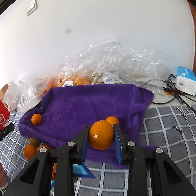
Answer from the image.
Camera-to-large orange near (101, 137) range in inches?
4 in

Depth reading at the kumquat near (112, 119) in inches?
7 in

Estimate the distance between the camera and the mandarin near (36, 119). [inches]
9 in

